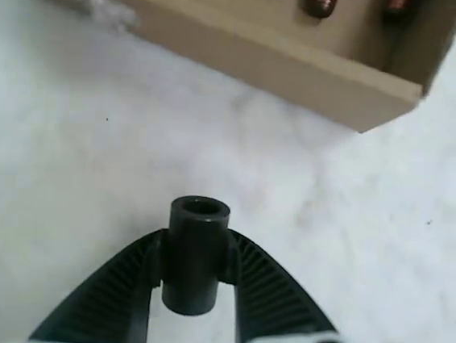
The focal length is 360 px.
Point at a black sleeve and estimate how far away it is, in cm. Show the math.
Position in the image: (196, 237)
Endpoints: (163, 253), (228, 259)
Span in the image = sqrt((228 - 163)**2 + (259 - 253)**2) = 65 px
True span ~ 2.1 cm
Distance = focal length * true span / span in the image = 360 * 2.1 / 65 = 11.6 cm
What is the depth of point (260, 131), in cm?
14.2
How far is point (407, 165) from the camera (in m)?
0.140
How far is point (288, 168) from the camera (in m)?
0.141
